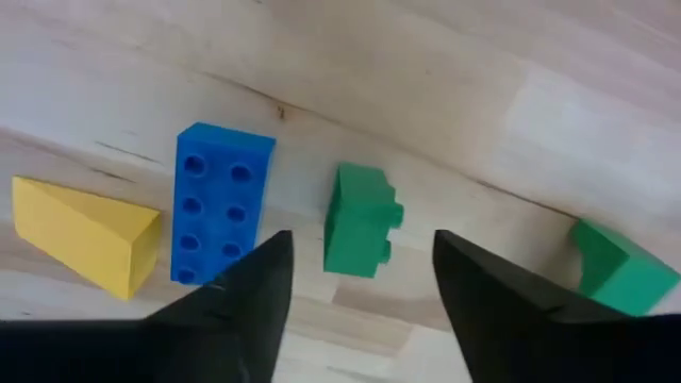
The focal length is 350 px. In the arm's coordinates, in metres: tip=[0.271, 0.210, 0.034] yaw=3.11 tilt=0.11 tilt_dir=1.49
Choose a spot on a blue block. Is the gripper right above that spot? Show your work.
Blue block: at (223, 154)
Where the gripper would land: (369, 232)
Offset right in the picture ≈ -0.051 m
Offset up in the picture ≈ 0.021 m
Picture right, in the arm's axes = (cos(yaw), sin(yaw)) = (cos(3.11), sin(3.11)) = (-1.000, 0.032)
Picture up, in the arm's axes = (-sin(yaw), cos(yaw)) = (-0.032, -1.000)
Move = offset right * picture right + offset up * picture up = -0.051 * (-1.000, 0.032) + 0.021 * (-0.032, -1.000) = (0.050, -0.023) m
Goal = tip + move = (0.271, 0.210) + (0.050, -0.023) = (0.321, 0.187) m
Length of the move = sqrt(0.050^2 + (-0.023)^2) = 0.055 m
Lined up (within 0.02 m)? 0.055 >= 0.02, so no
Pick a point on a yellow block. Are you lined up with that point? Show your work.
Yellow block: at (98, 232)
Where the gripper would land: (369, 232)
Offset right in the picture ≈ -0.104 m
Offset up in the picture ≈ -0.010 m
Picture right, in the arm's axes = (cos(yaw), sin(yaw)) = (cos(3.11), sin(3.11)) = (-1.000, 0.032)
Picture up, in the arm's axes = (-sin(yaw), cos(yaw)) = (-0.032, -1.000)
Move = offset right * picture right + offset up * picture up = -0.104 * (-1.000, 0.032) + (-0.010) * (-0.032, -1.000) = (0.104, 0.007) m
Goal = tip + move = (0.271, 0.210) + (0.104, 0.007) = (0.375, 0.217) m
Length of the move = sqrt(0.104^2 + 0.007^2) = 0.104 m
Lined up (within 0.02 m)? 0.104 >= 0.02, so no
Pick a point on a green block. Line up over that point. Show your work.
Green block: at (628, 278)
Where the gripper would land: (369, 232)
Offset right in the picture ≈ 0.106 m
Offset up in the picture ≈ -0.029 m
Picture right, in the arm's axes = (cos(yaw), sin(yaw)) = (cos(3.11), sin(3.11)) = (-1.000, 0.032)
Picture up, in the arm's axes = (-sin(yaw), cos(yaw)) = (-0.032, -1.000)
Move = offset right * picture right + offset up * picture up = 0.106 * (-1.000, 0.032) + (-0.029) * (-0.032, -1.000) = (-0.105, 0.032) m
Goal = tip + move = (0.271, 0.210) + (-0.105, 0.032) = (0.166, 0.242) m
Length of the move = sqrt((-0.105)^2 + 0.032^2) = 0.110 m
Already lined up (within 0.02 m)? 0.110 >= 0.02, so no
